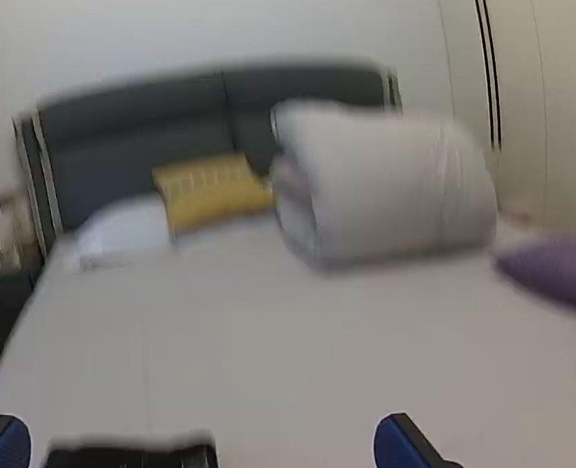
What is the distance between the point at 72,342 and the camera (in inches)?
35.64

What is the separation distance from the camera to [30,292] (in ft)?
5.719

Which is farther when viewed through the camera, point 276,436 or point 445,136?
point 445,136

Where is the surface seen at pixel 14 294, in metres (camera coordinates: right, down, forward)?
(-1.314, 0.265, 1.717)

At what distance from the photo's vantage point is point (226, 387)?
2.367 feet

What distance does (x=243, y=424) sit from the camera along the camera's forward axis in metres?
0.620

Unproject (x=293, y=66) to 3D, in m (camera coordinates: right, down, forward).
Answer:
(0.067, -0.994, 2.377)

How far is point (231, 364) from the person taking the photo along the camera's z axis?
0.796 m

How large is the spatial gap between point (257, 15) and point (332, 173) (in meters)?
1.602

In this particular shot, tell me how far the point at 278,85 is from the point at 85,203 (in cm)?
127.5

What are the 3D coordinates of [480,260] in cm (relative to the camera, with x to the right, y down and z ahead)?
(62.4, 6.4, 125.7)

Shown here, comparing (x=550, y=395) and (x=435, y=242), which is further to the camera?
(x=435, y=242)

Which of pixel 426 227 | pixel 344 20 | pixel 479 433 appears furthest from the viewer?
pixel 344 20

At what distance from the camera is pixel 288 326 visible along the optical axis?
0.938 m

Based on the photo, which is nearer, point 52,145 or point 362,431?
point 362,431

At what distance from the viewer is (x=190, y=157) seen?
2.221m

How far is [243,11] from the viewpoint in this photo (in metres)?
2.284

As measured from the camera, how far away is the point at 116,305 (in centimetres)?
111.2

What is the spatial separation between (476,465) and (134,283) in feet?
3.701

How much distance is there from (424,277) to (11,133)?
219.3 cm

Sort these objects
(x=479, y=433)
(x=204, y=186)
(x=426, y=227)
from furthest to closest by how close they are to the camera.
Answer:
(x=204, y=186) → (x=426, y=227) → (x=479, y=433)

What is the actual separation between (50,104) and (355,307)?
190.0 cm

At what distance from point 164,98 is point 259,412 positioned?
75.72 inches
